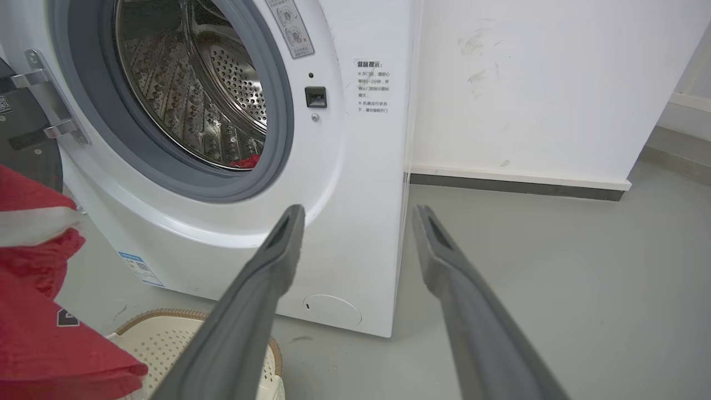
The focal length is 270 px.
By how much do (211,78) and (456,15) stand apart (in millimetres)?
669

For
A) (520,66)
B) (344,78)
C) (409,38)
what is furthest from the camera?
(520,66)

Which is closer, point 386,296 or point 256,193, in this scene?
point 256,193

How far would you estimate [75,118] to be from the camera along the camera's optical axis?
1.317 feet

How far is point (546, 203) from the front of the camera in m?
0.863

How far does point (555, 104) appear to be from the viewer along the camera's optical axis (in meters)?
0.737

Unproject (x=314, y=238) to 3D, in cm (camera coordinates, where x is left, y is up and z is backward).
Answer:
(5.6, -6.1, -40.0)

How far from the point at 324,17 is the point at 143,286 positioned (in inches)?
31.01

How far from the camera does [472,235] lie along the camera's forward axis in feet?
2.549

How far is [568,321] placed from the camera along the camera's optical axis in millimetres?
554

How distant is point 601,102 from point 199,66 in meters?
1.079

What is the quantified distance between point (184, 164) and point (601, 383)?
845mm

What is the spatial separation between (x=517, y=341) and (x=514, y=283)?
701 millimetres

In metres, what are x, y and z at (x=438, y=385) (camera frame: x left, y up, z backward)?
(-0.154, -0.341, -0.482)

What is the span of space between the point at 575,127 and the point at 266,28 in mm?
868

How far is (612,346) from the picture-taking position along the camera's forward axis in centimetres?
50.3

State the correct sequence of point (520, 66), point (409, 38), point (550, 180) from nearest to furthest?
point (409, 38), point (520, 66), point (550, 180)

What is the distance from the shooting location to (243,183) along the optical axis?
391mm

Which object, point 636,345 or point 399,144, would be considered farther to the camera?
point 636,345

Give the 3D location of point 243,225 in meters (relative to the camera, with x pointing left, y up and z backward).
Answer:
(0.183, -0.047, -0.452)

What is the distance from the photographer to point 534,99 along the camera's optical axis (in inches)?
29.32

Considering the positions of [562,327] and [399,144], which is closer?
[399,144]

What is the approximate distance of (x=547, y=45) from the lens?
0.667 metres
